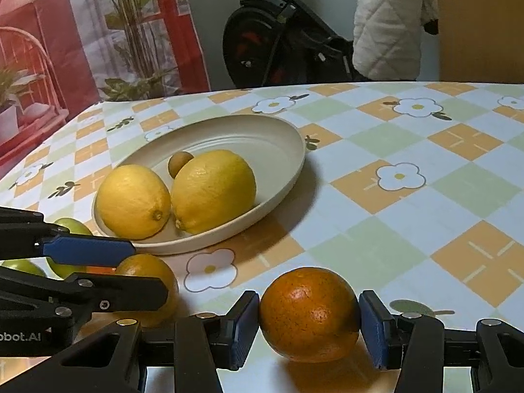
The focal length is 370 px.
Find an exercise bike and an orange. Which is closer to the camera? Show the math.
Exercise bike: at (275, 41), depth ≈ 118.9 cm
Orange: at (311, 319), depth ≈ 12.5 cm
Comparison: 12.5 < 118.9
Answer: orange
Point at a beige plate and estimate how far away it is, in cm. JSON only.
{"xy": [270, 145], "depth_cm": 34.1}
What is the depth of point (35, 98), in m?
0.78
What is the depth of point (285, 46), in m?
1.20
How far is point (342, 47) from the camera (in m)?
0.94
